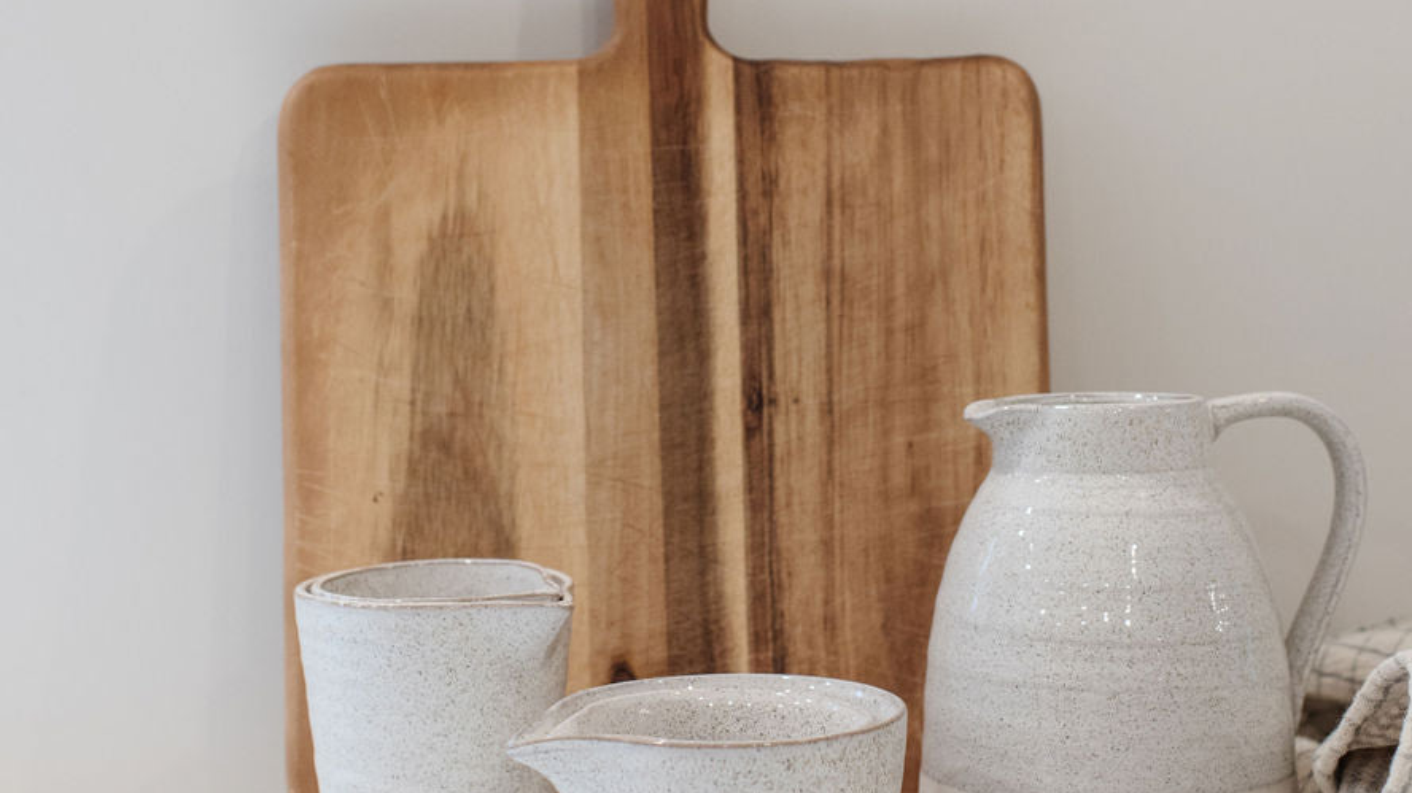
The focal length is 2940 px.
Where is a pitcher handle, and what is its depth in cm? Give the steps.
Pixel: (1339, 520)
Endpoints: (1298, 398), (1298, 719)
Size in pixels = 719 - 398 = 321 px
Physical size ≈ 12.2 cm
Distance from the camera = focal length * physical size / size in pixels = 2940 * 12.2 / 321 = 111.7 cm
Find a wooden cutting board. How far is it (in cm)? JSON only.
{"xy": [663, 299], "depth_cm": 121.2}
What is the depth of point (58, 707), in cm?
124.7
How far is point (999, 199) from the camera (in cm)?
122.7
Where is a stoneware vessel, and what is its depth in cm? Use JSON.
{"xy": [1121, 644], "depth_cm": 103.4}
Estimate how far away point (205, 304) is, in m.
1.254
